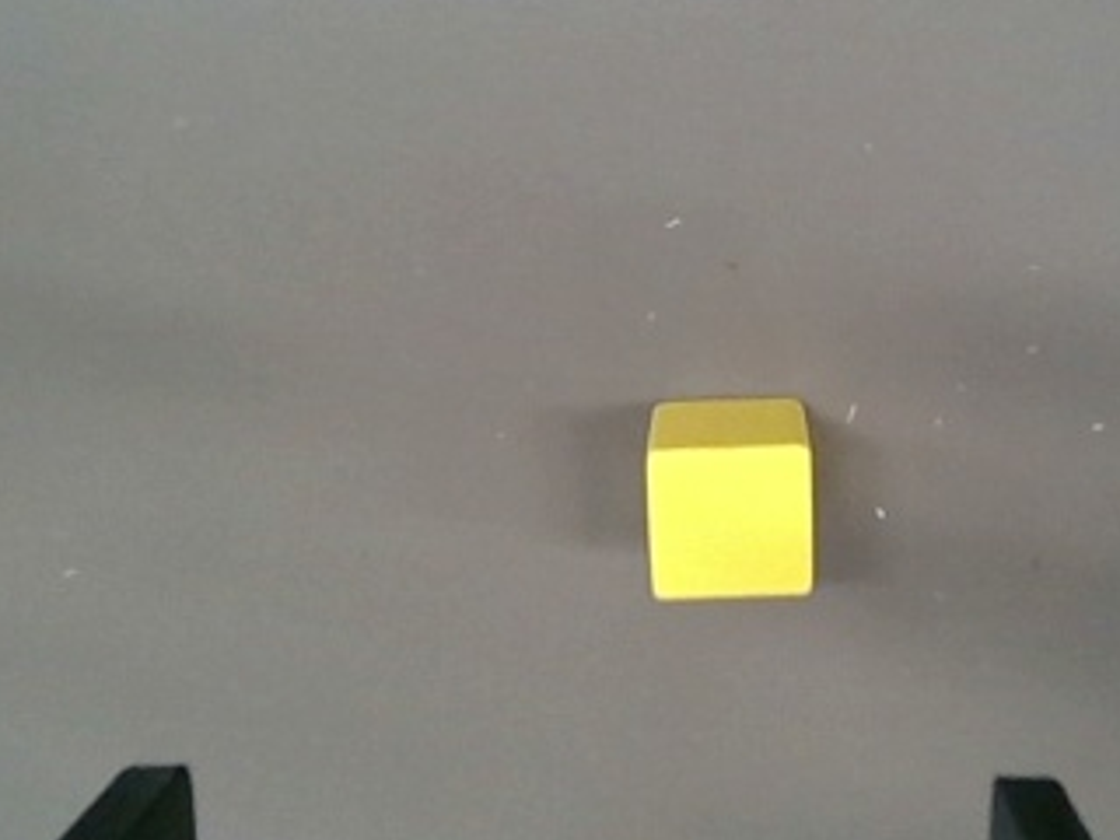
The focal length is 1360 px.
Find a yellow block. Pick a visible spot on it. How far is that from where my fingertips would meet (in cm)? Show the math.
Where the fingertips would meet: at (605, 810), depth ≈ 16.4 cm
Yellow block: at (729, 460), depth ≈ 40.5 cm
Ahead = object depth - fingertip depth = 40.5 - 16.4 = 24.1 cm
Right of the fingertips ≈ 2.1 cm
Down from the fingertips ≈ -1.7 cm
Distance = √(ahead² + right² + down²) = √(24.1² + 2.1² + (-1.7)²) = 24.3 cm
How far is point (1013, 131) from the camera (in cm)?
42.6
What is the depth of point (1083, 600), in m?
0.463
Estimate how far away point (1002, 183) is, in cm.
43.0
